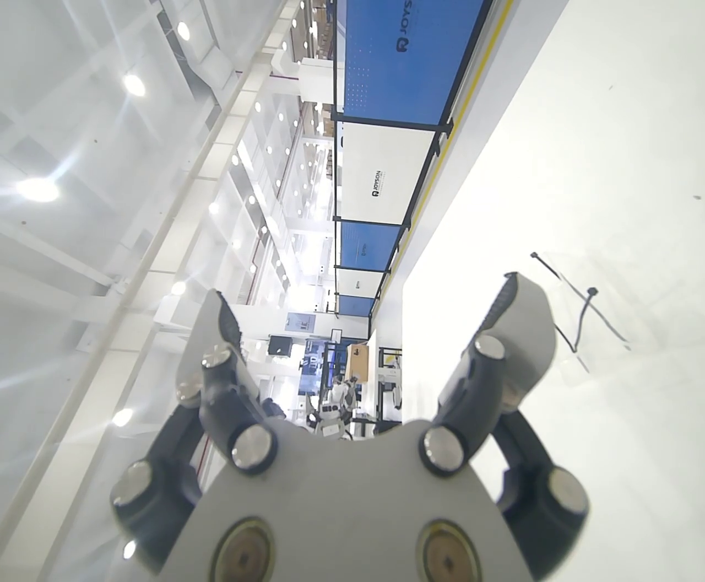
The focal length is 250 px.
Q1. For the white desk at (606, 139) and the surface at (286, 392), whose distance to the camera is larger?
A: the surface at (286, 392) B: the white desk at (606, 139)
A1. A

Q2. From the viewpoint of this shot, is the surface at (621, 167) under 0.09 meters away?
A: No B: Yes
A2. A

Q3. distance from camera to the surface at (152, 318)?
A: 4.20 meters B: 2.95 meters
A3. B

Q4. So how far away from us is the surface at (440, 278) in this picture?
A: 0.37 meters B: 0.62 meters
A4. B

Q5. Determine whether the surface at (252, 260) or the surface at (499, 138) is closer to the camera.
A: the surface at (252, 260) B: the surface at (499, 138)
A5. B

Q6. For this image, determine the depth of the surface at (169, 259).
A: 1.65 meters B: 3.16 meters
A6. B

